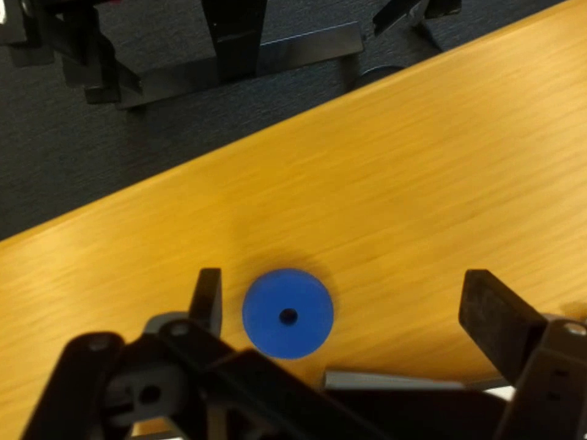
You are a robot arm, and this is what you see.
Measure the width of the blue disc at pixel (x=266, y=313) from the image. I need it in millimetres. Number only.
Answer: 36
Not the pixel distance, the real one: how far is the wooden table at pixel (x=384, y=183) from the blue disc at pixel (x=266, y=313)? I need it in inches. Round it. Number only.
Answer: 3
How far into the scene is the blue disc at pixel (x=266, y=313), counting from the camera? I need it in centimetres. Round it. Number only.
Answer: 17
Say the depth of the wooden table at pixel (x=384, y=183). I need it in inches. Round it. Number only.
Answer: 7
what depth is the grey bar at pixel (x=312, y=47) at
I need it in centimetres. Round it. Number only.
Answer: 108
